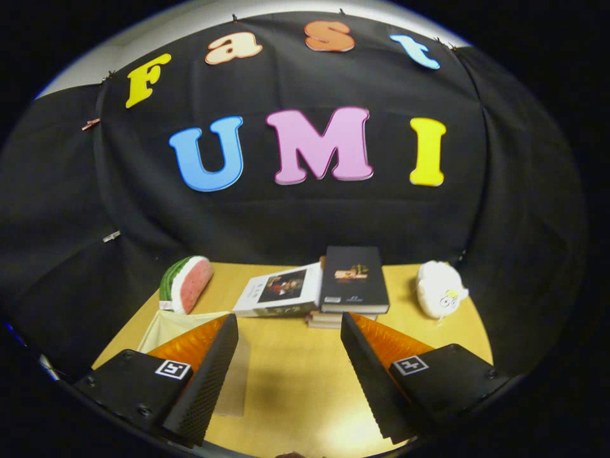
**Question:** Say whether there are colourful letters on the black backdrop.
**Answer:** Yes, there are.

**Question:** Need depth of the white plush toy @ (440, 289) from the camera. I need it in inches. Round it.
**Answer:** about 18 inches

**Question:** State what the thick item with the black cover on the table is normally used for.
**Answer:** Reading

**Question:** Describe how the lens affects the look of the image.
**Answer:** The image has a wide fisheye look, with dark, curved edges around the view.

